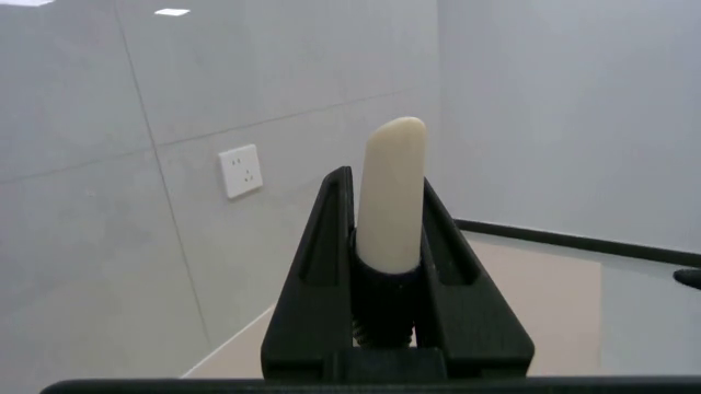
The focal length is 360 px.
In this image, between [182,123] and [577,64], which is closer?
[182,123]

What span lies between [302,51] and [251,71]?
12.5 cm

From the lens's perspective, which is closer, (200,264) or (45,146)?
(45,146)

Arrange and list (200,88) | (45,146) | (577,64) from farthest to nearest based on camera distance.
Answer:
(577,64) → (200,88) → (45,146)

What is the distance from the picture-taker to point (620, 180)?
125.2 cm

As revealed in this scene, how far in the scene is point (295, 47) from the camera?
641mm

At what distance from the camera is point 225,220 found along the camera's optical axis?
580 millimetres

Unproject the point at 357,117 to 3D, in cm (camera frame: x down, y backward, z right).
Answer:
(-20.2, -84.5, 2.2)

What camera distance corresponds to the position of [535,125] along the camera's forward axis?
122.8 centimetres

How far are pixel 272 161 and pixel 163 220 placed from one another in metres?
0.214

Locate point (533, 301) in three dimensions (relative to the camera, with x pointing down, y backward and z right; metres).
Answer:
(0.189, -0.678, 0.356)

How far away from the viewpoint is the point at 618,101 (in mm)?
1161

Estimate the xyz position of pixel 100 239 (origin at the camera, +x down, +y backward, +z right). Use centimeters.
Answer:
(4.5, -43.7, -30.7)

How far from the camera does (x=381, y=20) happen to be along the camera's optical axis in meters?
0.856

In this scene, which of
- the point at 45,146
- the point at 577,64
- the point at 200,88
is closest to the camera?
the point at 45,146

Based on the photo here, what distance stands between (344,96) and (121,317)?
0.581 m

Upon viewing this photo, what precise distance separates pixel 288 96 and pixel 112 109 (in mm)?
298

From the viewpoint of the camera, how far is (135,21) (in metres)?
0.426

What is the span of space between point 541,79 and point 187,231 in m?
1.220

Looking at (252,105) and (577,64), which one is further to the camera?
(577,64)

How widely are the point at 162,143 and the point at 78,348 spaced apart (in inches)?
10.92

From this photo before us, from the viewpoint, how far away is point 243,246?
0.622m

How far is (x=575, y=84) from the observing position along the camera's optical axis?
1.181 m
